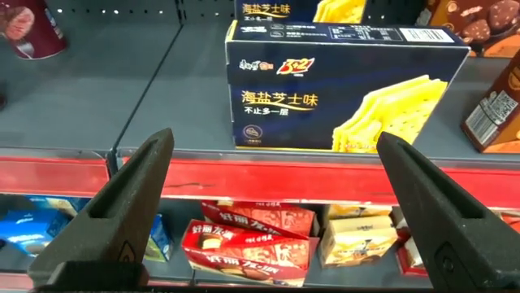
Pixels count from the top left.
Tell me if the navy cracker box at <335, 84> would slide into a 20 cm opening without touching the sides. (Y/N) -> Y
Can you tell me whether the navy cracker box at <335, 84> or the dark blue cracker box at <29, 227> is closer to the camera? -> The closer one is the navy cracker box.
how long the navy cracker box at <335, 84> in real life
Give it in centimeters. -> Around 15 cm, longest side.
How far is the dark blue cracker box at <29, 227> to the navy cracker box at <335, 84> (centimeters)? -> They're about 58 cm apart.
